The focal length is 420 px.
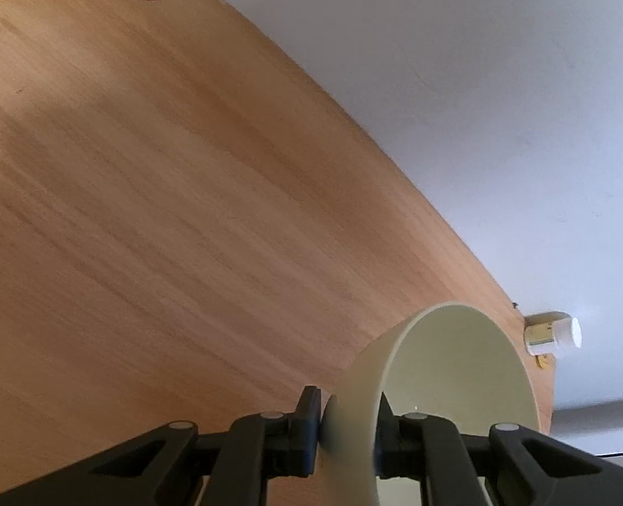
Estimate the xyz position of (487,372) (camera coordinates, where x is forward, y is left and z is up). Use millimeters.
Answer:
(169, -77, -52)

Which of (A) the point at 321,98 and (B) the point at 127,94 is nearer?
(B) the point at 127,94

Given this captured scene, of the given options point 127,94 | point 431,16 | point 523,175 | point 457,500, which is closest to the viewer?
point 457,500

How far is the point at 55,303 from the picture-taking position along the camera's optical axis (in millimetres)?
179

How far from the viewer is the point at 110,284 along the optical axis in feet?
0.657

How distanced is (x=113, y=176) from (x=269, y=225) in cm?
10.6

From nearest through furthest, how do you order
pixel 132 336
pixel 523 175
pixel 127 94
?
pixel 132 336
pixel 127 94
pixel 523 175

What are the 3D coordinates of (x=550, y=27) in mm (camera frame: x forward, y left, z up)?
(237, -165, 168)

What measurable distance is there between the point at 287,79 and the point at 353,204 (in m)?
0.118

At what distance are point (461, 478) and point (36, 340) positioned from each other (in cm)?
18.9

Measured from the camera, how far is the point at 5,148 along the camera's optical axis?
177mm

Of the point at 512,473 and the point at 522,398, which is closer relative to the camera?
the point at 512,473

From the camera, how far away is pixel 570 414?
2.085 feet

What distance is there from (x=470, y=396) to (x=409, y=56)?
0.256 m

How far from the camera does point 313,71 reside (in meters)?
0.342

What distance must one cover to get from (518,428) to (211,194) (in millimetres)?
217

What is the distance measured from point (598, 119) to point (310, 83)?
24.3 centimetres

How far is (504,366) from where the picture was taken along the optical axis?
16.7 cm

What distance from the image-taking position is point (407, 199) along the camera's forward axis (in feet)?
1.275

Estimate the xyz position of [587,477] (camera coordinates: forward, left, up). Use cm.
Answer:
(5.8, -5.1, -4.1)

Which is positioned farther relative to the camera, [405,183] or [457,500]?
[405,183]

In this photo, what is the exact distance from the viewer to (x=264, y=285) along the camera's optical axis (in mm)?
262

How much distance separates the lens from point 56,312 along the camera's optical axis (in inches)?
7.01
